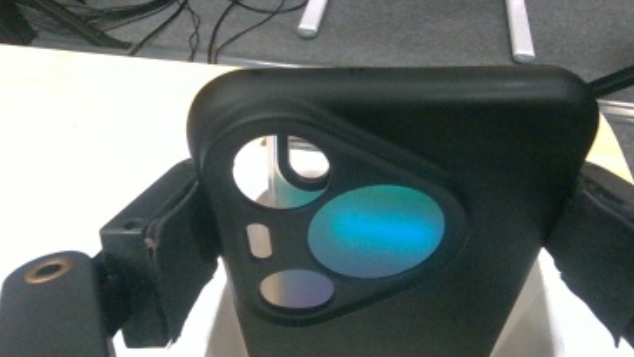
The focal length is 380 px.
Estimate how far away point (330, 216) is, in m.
0.08
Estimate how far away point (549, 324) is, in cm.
20.1
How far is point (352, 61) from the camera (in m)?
1.28
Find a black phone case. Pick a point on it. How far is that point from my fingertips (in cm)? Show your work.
Where the fingertips would meet: pixel (372, 181), depth ~ 11.2 cm
Black phone case: pixel (425, 206), depth ~ 7.9 cm
Ahead = object depth - fingertip depth = 7.9 - 11.2 = -3.3 cm
Right of the fingertips ~ 0.9 cm
Down from the fingertips ~ 0.3 cm
Straight-line distance = sqrt(ahead**2 + right**2 + down**2) = sqrt((-3.3)**2 + 0.9**2 + 0.3**2) = 3.4 cm
